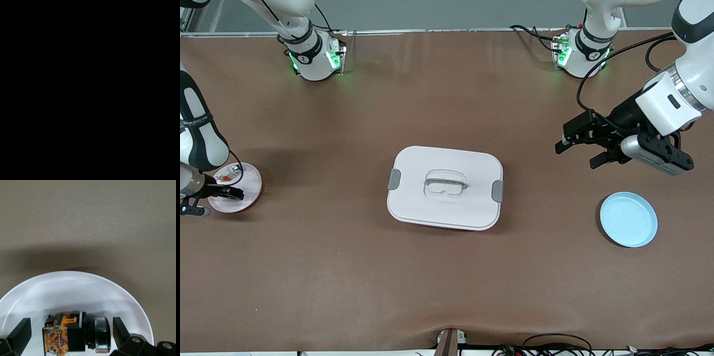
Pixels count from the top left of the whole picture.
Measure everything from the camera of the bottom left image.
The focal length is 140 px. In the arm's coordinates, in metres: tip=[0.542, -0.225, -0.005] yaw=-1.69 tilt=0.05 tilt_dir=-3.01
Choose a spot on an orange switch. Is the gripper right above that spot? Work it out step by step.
Orange switch: pixel (73, 334)
Going straight down, the gripper lands at: (71, 320)
Offset right in the picture ≈ 0.002 m
Offset up in the picture ≈ 0.001 m
Picture right, in the arm's axes = (cos(yaw), sin(yaw)) = (cos(-1.69), sin(-1.69)) = (-0.119, -0.993)
Picture up, in the arm's axes = (-sin(yaw), cos(yaw)) = (0.993, -0.119)
Move = offset right * picture right + offset up * picture up = 0.002 * (-0.119, -0.993) + 0.001 * (0.993, -0.119) = (0.001, -0.002) m
Goal = tip + move = (0.542, -0.225) + (0.001, -0.002) = (0.543, -0.227) m
Distance to move = sqrt(0.001^2 + (-0.002)^2) = 0.002 m
Lined up (within 0.02 m)? 0.002 < 0.02, so yes
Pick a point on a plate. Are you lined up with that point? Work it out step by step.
Plate: pixel (73, 290)
Going straight down, the gripper lands at: (71, 320)
Offset right in the picture ≈ 0.003 m
Offset up in the picture ≈ 0.038 m
Picture right, in the arm's axes = (cos(yaw), sin(yaw)) = (cos(-1.69), sin(-1.69)) = (-0.119, -0.993)
Picture up, in the arm's axes = (-sin(yaw), cos(yaw)) = (0.993, -0.119)
Move = offset right * picture right + offset up * picture up = 0.003 * (-0.119, -0.993) + 0.038 * (0.993, -0.119) = (0.037, -0.008) m
Goal = tip + move = (0.542, -0.225) + (0.037, -0.008) = (0.579, -0.233) m
Distance to move = sqrt(0.037^2 + (-0.008)^2) = 0.038 m
Lined up (within 0.02 m)? 0.038 >= 0.02, so no
